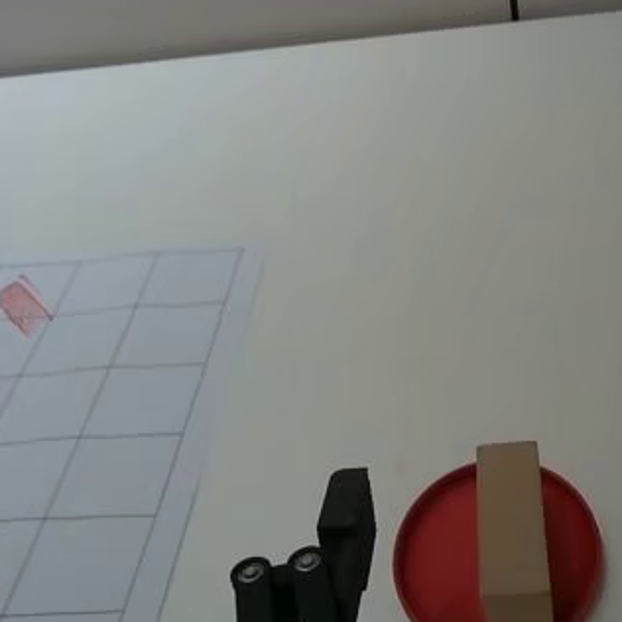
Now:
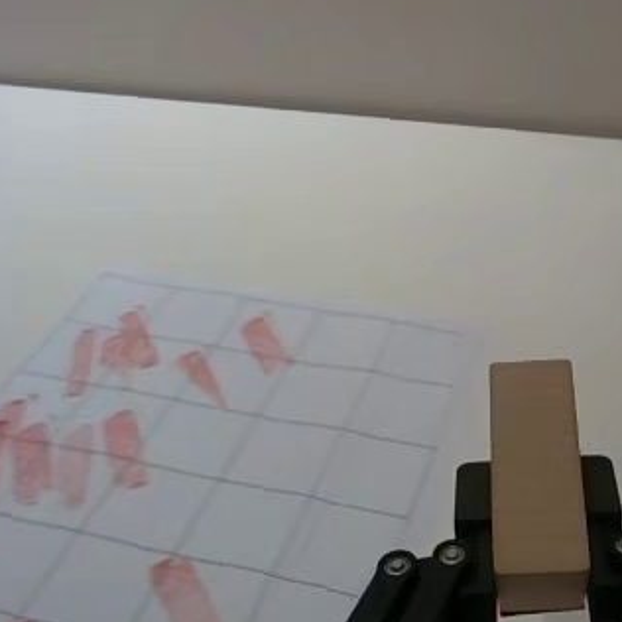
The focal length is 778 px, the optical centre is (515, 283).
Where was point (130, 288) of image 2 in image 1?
out of view
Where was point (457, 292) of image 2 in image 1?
[219, 213]
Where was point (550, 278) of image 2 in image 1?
[312, 181]
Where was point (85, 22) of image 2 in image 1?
out of view
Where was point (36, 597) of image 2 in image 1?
out of view
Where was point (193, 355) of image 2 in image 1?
out of view
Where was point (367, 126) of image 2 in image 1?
[118, 78]
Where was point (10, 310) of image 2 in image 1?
out of view
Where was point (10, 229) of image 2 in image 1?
out of view
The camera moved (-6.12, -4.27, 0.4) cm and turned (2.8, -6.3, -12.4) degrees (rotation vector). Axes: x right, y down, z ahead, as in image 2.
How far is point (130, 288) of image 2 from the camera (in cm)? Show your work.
Same point in image 1: out of view, so can't triangulate
Depth by eye ≈ 37.2 cm
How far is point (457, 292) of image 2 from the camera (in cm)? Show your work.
Same point in image 1: (219, 213)
Lens distortion: small
Corrected for the turn = (219, 213) rotated by (-2.8, 6.3, 12.4) degrees = (331, 202)
Disparity in x = 331 - 457 = -126 px
Pixels from centre = 331 - 515 = -184 px
Depth = (focal length · move right - pixels from centre · move ahead) / disparity = (778 · (-6.12) - (-184) · 0.4) / (-126) = (-4761.36 - (-73.6)) / (-126) = -4687.76 / (-126) = 37.2 cm
